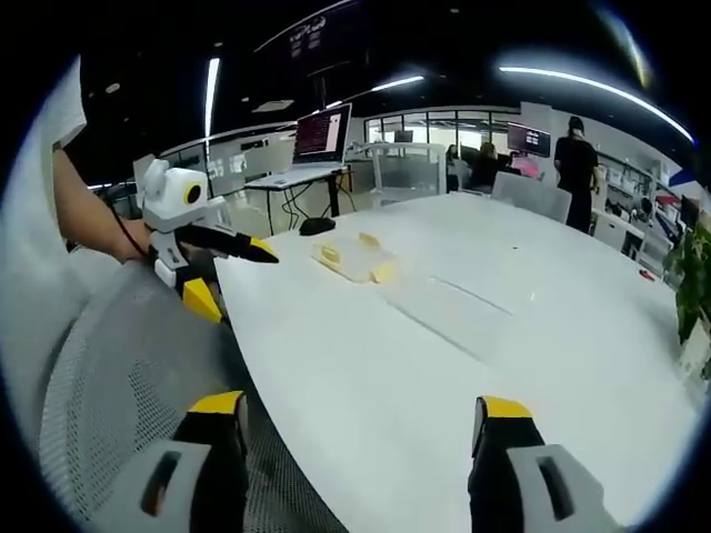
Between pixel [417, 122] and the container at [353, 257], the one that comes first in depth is the container at [353, 257].
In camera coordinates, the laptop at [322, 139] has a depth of 0.74 m.
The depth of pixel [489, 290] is 0.33 m.
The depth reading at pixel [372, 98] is 4.22 m.
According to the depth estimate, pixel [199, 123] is 3.29 m from the camera.
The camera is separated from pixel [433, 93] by 3.54 m.
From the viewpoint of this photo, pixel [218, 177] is 4.13 m away.
